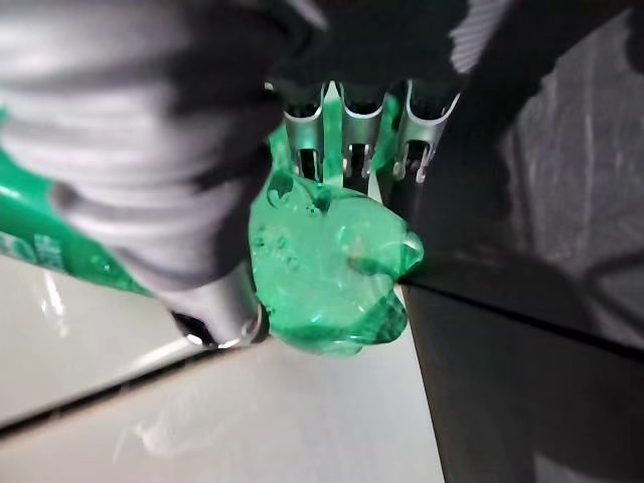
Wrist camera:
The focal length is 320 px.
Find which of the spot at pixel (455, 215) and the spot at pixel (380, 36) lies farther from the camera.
The spot at pixel (455, 215).

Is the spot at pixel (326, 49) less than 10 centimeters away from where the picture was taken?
Yes.

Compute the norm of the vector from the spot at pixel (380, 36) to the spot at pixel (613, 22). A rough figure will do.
Somewhere around 7 centimeters.

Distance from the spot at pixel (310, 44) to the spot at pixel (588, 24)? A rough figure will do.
Looks like 9 centimeters.

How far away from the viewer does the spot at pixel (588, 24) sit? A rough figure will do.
Around 9 centimeters.

